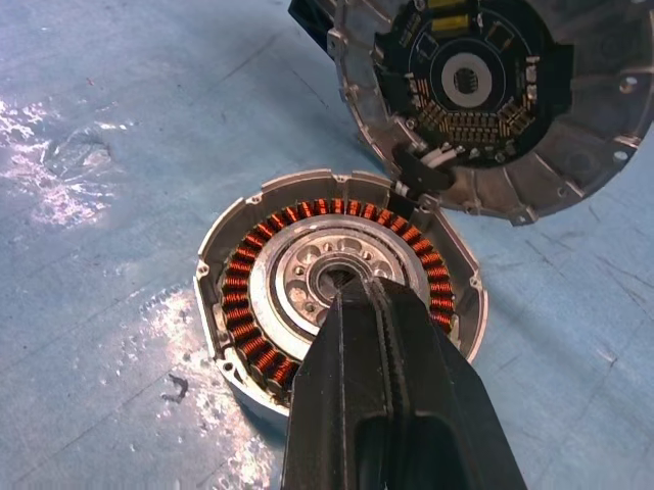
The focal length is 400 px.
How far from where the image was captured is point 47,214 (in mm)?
176

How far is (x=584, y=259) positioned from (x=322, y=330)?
16.0 centimetres

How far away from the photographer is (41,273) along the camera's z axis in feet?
0.523

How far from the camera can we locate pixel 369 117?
0.481ft

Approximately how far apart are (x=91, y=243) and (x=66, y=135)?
0.245 ft

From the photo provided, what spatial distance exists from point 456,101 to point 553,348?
10.5cm

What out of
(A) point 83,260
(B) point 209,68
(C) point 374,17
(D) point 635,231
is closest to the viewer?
(C) point 374,17

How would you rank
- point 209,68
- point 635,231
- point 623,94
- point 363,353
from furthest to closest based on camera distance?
point 209,68
point 635,231
point 623,94
point 363,353

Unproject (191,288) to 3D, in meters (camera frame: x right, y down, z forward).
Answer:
(-0.053, 0.017, 0.161)

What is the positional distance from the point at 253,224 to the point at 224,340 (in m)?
0.047

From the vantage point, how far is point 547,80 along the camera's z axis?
10.1 centimetres

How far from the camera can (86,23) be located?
266 mm

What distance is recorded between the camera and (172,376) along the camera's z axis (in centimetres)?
14.1

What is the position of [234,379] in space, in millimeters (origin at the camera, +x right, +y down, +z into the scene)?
(-26, 39, 117)

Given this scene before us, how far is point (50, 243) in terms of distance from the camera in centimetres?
16.8

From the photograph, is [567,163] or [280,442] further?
[280,442]

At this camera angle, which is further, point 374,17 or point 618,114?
point 374,17

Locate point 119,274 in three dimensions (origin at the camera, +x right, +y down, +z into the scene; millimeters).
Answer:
(-82, 11, 162)

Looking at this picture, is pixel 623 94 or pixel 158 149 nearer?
pixel 623 94

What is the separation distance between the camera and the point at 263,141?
215 mm

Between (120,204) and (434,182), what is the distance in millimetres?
138

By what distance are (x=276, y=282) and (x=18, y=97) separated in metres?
0.197

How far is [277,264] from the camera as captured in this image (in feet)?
0.464
